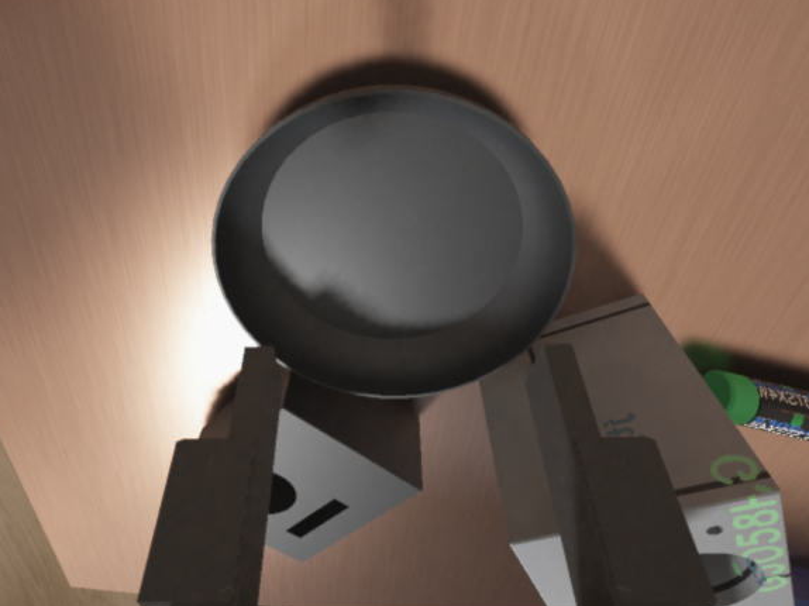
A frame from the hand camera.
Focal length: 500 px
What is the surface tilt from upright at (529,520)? about 0 deg
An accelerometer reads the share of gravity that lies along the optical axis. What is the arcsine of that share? about 53 deg
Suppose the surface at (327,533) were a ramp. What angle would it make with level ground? about 0 deg
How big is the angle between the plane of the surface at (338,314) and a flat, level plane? about 0 deg
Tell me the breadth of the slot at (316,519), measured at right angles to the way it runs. about 0.8 centimeters
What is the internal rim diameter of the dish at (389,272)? about 10.9 centimeters
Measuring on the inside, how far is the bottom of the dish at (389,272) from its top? about 2.0 centimeters
